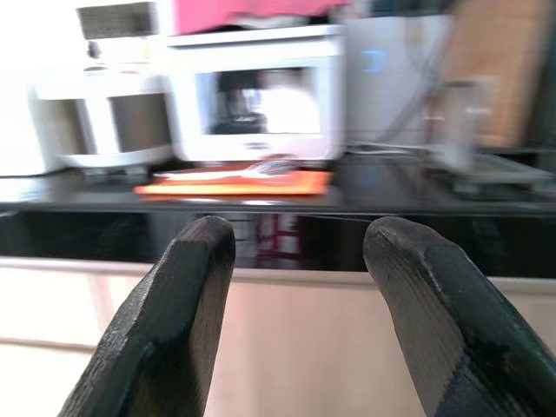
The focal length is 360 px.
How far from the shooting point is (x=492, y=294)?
63 mm

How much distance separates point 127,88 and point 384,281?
0.70 m

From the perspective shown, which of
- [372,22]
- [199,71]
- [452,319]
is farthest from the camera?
[372,22]

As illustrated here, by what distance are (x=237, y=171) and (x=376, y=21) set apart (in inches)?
18.75

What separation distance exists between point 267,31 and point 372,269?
590mm

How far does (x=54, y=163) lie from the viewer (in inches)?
27.55

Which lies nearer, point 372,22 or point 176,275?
point 176,275

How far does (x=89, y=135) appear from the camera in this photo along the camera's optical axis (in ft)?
2.24

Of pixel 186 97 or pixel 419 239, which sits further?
pixel 186 97

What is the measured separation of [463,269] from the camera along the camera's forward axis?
6.8cm

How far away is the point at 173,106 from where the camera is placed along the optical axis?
0.67 metres

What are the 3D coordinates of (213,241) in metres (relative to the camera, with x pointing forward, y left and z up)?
(0.080, 0.015, -0.008)

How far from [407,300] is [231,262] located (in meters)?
0.05

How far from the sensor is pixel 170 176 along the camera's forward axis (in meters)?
0.62

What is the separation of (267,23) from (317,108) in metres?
0.17

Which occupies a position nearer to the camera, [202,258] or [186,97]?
[202,258]

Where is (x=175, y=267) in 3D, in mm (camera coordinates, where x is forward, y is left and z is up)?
(70, 21, -12)

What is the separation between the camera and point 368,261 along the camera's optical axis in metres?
0.11

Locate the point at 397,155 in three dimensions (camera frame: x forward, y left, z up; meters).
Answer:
(0.796, -0.269, 0.115)

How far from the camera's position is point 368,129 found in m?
0.84

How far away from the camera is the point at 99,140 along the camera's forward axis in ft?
2.25

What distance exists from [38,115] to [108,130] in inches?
4.84

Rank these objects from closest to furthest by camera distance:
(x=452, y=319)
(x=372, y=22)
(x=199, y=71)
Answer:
1. (x=452, y=319)
2. (x=199, y=71)
3. (x=372, y=22)
